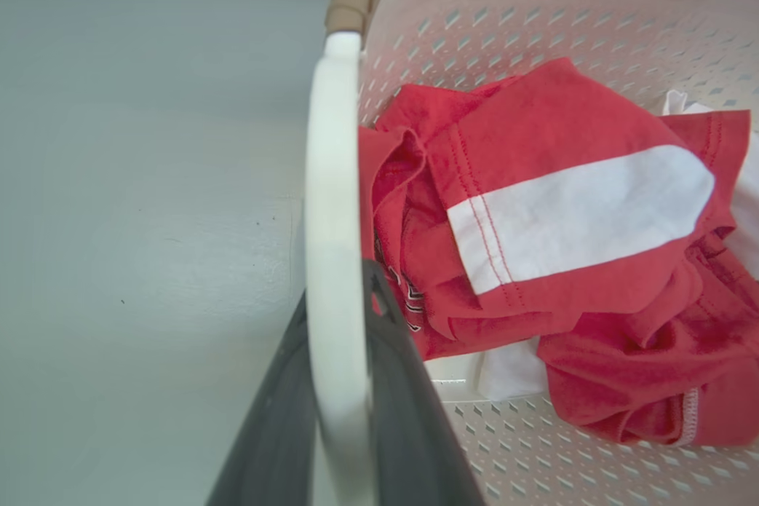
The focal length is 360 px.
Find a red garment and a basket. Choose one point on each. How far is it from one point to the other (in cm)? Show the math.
Red garment: pixel (671, 341), depth ≈ 15.9 cm
Basket: pixel (703, 38), depth ≈ 16.4 cm
Offset across the image ≈ 14.9 cm
Depth offset = 16.4 - 15.9 = 0.5 cm
Total distance = sqrt(offset across the image^2 + depth offset^2) = sqrt(14.9^2 + 0.5^2) = 14.9 cm
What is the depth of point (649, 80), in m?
0.19
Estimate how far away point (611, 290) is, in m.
0.13
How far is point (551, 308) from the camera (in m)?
0.14
